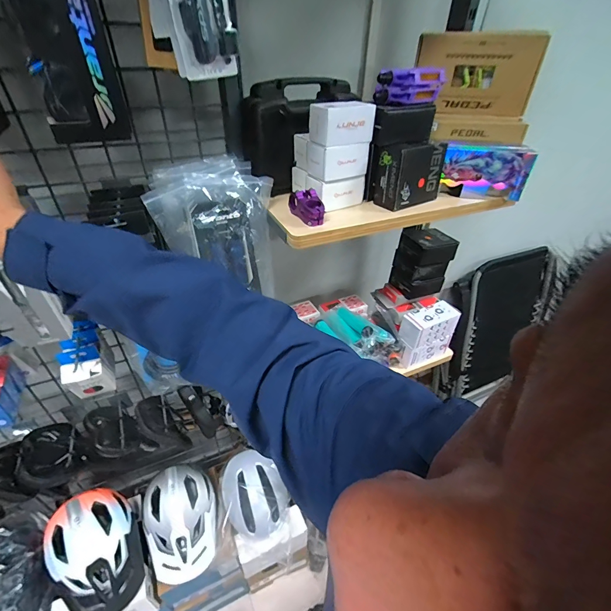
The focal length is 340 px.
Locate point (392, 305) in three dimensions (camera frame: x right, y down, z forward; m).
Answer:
(0.276, -0.001, 1.059)

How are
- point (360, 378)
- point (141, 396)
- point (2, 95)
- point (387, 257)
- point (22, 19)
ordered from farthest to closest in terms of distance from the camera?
point (387, 257) > point (141, 396) > point (2, 95) > point (22, 19) > point (360, 378)

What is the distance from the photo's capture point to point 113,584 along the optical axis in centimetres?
88.9

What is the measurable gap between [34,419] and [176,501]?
46.5cm

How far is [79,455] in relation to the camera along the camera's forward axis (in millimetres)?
850

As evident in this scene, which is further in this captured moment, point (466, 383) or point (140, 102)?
point (466, 383)

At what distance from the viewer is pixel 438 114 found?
28.46 inches

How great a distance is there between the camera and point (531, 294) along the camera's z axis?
1517 millimetres

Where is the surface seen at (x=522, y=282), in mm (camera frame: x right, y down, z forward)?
(926, -98, 1428)

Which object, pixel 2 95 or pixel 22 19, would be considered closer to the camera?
pixel 22 19

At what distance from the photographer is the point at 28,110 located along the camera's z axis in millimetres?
535

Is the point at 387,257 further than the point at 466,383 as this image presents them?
No

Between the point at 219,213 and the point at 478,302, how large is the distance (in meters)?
1.246

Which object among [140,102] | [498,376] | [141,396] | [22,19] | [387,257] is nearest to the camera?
[22,19]

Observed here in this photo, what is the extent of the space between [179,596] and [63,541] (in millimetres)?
415

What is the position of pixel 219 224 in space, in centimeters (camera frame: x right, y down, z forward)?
(-15.4, -14.6, 60.2)

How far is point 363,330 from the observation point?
0.864 m

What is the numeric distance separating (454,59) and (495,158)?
226mm

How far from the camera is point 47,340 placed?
580mm

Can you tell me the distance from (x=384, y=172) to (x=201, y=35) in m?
0.362

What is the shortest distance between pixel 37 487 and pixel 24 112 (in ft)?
2.535

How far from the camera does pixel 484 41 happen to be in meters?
0.632

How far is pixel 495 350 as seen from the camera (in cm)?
150.1
